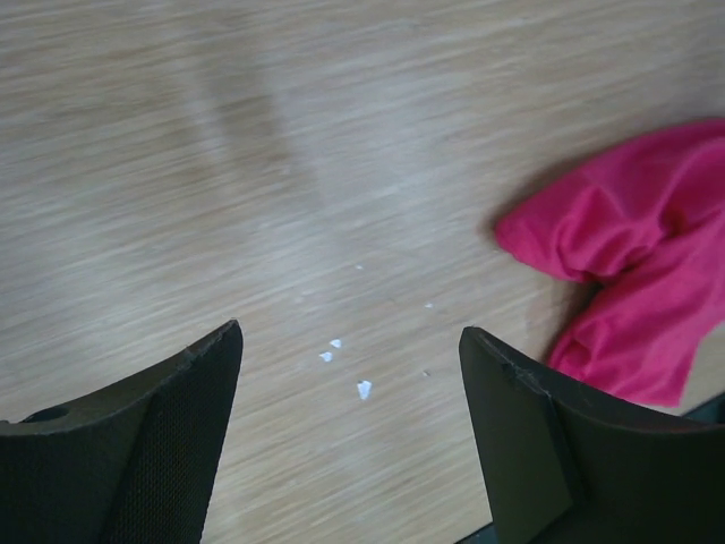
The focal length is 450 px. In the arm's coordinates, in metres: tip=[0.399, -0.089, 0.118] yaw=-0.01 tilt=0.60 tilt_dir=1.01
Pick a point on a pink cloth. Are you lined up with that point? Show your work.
Pink cloth: pixel (632, 223)
Going straight down, the gripper lands at: (289, 241)
Error right in the picture ≈ 0.189 m
Error up in the picture ≈ 0.006 m
Picture right, in the arm's axes = (cos(yaw), sin(yaw)) = (cos(-0.01), sin(-0.01)) = (1.000, -0.010)
Picture up, in the arm's axes = (-sin(yaw), cos(yaw)) = (0.010, 1.000)
Move = error right * picture right + error up * picture up = 0.189 * (1.000, -0.010) + 0.006 * (0.010, 1.000) = (0.189, 0.004) m
Target = tip + move = (0.399, -0.089) + (0.189, 0.004) = (0.588, -0.085) m
Length of the move = sqrt(0.189^2 + 0.004^2) = 0.189 m
Lined up (within 0.02 m)? 0.189 >= 0.02, so no
